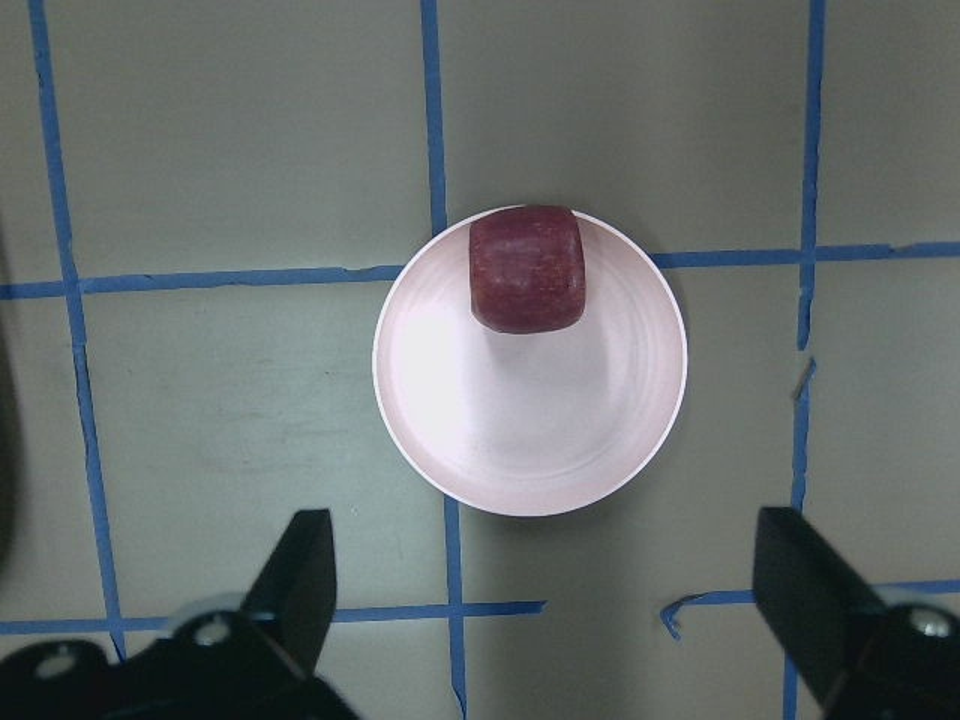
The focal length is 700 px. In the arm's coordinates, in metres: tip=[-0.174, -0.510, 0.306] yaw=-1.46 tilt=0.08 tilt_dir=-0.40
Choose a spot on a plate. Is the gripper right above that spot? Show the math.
Plate: at (521, 423)
Spot straight below the gripper: (502, 354)
Gap right in the image: about 0.012 m
Gap up in the image: about -0.047 m
Image right, in the arm's axes = (cos(yaw), sin(yaw)) = (cos(-1.46), sin(-1.46)) = (0.111, -0.994)
Image up, in the arm's axes = (-sin(yaw), cos(yaw)) = (0.994, 0.111)
Move = gap right * image right + gap up * image up = 0.012 * (0.111, -0.994) + (-0.047) * (0.994, 0.111) = (-0.045, -0.017) m
Goal = tip + move = (-0.174, -0.510) + (-0.045, -0.017) = (-0.219, -0.527) m
Length of the move = sqrt((-0.045)^2 + (-0.017)^2) = 0.048 m
Lined up (within 0.02 m)? 0.048 >= 0.02, so no
